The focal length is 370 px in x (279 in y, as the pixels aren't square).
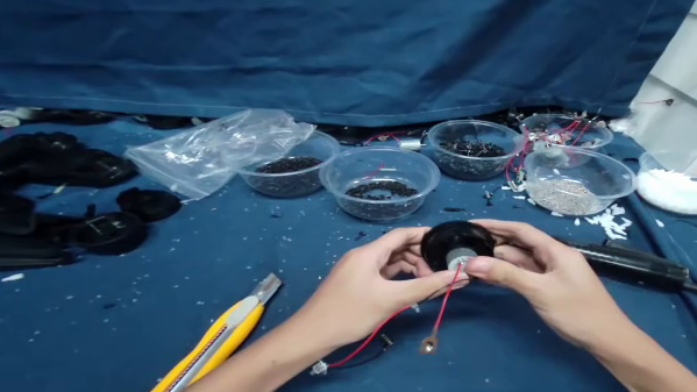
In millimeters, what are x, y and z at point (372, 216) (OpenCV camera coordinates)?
(31, 33, 445)

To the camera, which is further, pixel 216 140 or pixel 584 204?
pixel 216 140

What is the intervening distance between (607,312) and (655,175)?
0.381 m

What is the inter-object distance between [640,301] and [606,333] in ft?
0.570

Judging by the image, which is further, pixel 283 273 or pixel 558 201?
pixel 558 201

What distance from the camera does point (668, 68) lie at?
0.483 m

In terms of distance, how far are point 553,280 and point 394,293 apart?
0.107 metres

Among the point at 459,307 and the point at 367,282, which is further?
the point at 459,307

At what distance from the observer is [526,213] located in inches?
17.11

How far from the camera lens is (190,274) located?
40.4cm

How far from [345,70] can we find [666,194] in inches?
20.04

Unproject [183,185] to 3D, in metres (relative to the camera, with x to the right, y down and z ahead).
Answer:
(-0.202, -0.018, 0.524)

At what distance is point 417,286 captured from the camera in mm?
241

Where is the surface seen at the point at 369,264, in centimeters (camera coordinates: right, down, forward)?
(1.6, 6.3, 25.8)

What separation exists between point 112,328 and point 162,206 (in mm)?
183

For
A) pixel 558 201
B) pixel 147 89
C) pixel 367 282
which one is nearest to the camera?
pixel 367 282

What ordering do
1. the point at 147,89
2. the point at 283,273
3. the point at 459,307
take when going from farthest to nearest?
the point at 147,89 → the point at 283,273 → the point at 459,307

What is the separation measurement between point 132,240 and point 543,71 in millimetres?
612

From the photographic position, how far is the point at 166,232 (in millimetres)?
462

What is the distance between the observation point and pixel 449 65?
1.640 feet

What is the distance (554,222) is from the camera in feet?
1.369

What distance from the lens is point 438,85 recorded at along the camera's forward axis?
0.532 meters

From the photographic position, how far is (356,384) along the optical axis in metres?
0.288
